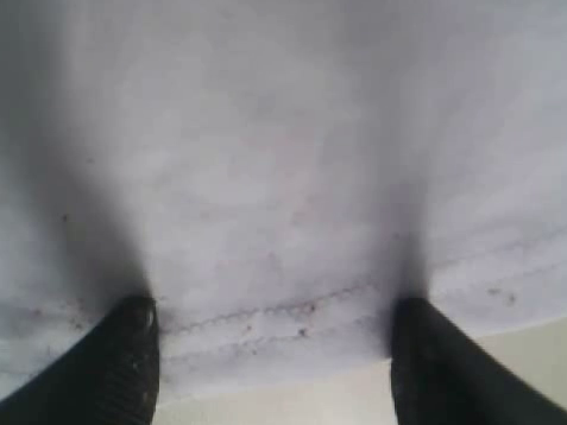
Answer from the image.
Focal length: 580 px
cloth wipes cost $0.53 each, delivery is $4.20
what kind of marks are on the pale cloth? small dark reddish specks
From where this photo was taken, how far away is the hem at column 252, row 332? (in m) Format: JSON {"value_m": 0.122}
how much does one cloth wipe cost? one cloth wipe costs $0.53.
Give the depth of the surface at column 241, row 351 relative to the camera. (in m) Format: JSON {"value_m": 0.124}
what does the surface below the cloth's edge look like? plain, pale beige
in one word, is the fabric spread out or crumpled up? spread
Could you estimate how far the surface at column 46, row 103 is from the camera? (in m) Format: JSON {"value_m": 0.100}
